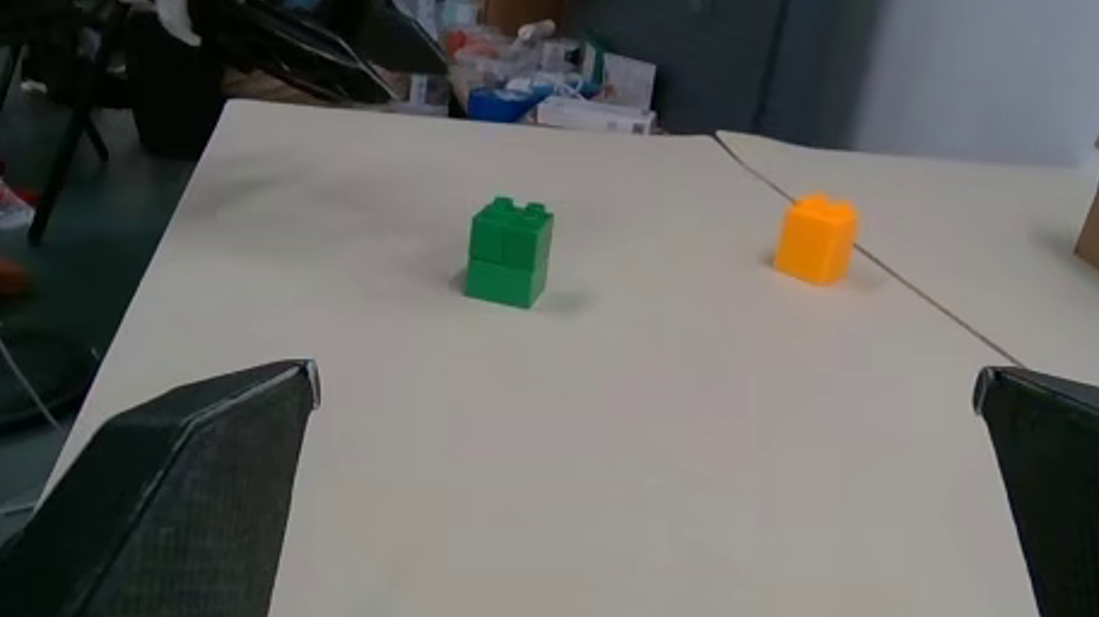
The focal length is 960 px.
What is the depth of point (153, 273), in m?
0.39
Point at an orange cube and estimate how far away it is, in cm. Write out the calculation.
Pixel: (820, 237)
Opposite edges: (806, 281), (829, 200)
Span in pixels = sqrt((829 - 806)**2 + (281 - 200)**2) = 84 px
Actual span ~ 4.5 cm
Distance from the camera = focal length * actual span / span in pixels = 960 * 4.5 / 84 = 51.4 cm
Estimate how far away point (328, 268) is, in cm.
41.9
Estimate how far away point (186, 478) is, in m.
0.07
